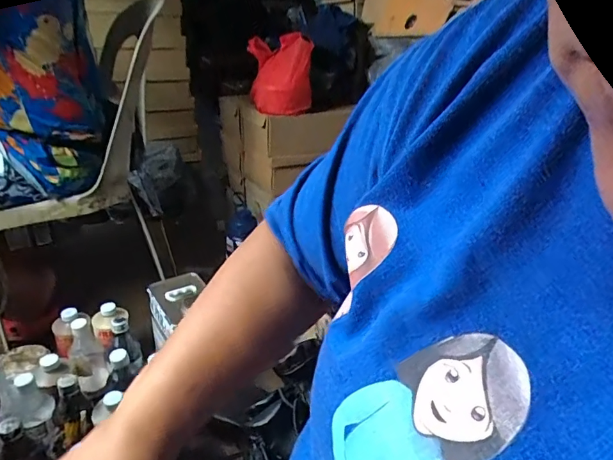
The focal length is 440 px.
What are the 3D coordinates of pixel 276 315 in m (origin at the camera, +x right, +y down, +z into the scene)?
(-0.023, 0.066, 0.337)

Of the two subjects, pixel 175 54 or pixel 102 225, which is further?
pixel 175 54

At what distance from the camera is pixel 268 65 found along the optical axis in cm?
110.0

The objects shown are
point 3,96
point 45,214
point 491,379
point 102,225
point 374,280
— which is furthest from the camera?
point 102,225

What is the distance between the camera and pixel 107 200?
919mm

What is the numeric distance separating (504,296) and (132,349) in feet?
2.894

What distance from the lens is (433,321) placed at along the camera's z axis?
173mm

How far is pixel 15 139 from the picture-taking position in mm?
787

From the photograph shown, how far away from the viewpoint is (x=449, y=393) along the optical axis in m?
0.158

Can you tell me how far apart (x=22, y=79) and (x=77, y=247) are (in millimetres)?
740

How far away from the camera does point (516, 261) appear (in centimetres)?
16.5

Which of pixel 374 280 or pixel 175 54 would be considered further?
pixel 175 54

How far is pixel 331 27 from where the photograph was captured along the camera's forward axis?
3.830ft

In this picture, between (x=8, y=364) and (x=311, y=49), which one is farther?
(x=311, y=49)

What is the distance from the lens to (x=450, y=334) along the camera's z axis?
0.558 ft

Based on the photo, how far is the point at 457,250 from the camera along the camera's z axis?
0.176m

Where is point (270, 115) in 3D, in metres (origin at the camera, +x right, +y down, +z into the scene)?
(-0.086, -0.278, 1.069)

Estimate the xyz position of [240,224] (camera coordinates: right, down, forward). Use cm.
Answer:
(-16.7, -1.4, 112.2)

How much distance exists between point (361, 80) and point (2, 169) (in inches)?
35.44

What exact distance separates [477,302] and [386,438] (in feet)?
0.200

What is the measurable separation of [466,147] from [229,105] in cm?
124.2

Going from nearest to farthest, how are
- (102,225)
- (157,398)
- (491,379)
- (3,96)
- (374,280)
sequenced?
1. (491,379)
2. (374,280)
3. (157,398)
4. (3,96)
5. (102,225)

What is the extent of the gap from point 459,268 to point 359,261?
5.2cm
